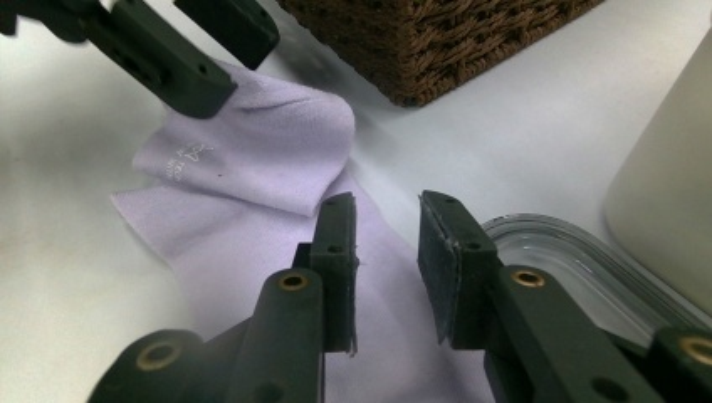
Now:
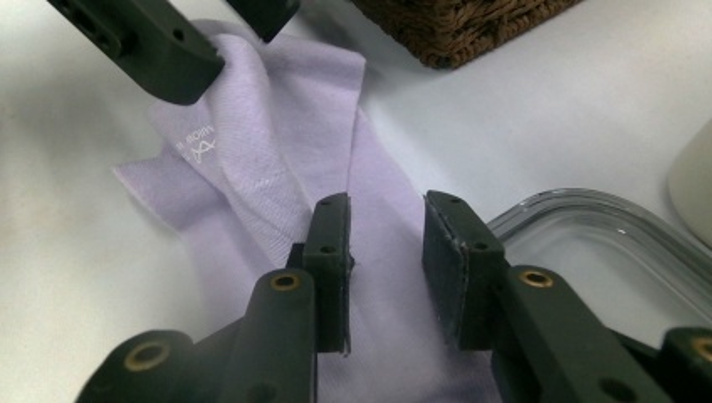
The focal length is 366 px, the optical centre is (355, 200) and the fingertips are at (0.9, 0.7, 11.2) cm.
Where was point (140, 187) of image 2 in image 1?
[134, 215]
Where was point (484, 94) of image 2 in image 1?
[447, 129]
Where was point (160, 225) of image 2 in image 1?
[151, 254]
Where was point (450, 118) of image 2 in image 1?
[417, 151]
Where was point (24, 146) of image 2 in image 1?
[29, 186]
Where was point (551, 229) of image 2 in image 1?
[504, 250]
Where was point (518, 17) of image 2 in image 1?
[475, 60]
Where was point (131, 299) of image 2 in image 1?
[127, 326]
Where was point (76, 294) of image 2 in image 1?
[75, 323]
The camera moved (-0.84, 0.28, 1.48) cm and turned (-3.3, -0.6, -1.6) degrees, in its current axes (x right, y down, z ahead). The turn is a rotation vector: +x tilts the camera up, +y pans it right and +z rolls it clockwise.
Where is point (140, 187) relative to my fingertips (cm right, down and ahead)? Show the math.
In image 1: (134, 215)
Lens distortion: small
With the camera's turn undone = (134, 215) rotated by (3.3, 0.6, 1.6) degrees = (139, 188)
Disparity in x = 139 - 140 = -1 px, too small to triangulate
Depth by eye ~ 13.4 cm
Right of the camera = (x - centre x) * depth / focal length = (140 - 355) * 13.4 / 366 = -7.9 cm
Down from the camera = (y - centre y) * depth / focal length = (187 - 200) * 13.4 / 366 = -0.5 cm
From the fingertips = (right, down, depth) - fingertips = (-7.9, -0.5, 13.4) - (0.9, 0.7, 11.2) = (-8.8, -1.2, 2.2) cm
Would closing now pinch that exact spot? no
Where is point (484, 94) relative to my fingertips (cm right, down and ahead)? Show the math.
In image 1: (447, 129)
Lens distortion: small
With the camera's turn undone = (447, 129) rotated by (3.3, 0.6, 1.6) degrees = (455, 109)
Disparity in x = 455 - 484 = -29 px
Pixels from centre = 455 - 355 = 100 px
Depth = (focal length * move right - pixels from centre * move ahead) / disparity = (366 * (-0.84) - 100 * 1.48) / (-29) = (-307.44 - 148) / (-29) = -455.44 / (-29) = 15.7 cm
Right of the camera = (x - centre x) * depth / focal length = (484 - 355) * 15.7 / 366 = 5.5 cm
Down from the camera = (y - centre y) * depth / focal length = (94 - 200) * 15.7 / 366 = -4.5 cm
From the fingertips = (right, down, depth) - fingertips = (5.5, -4.5, 15.7) - (0.9, 0.7, 11.2) = (4.6, -5.2, 4.5) cm
Would closing now pinch that exact spot? no
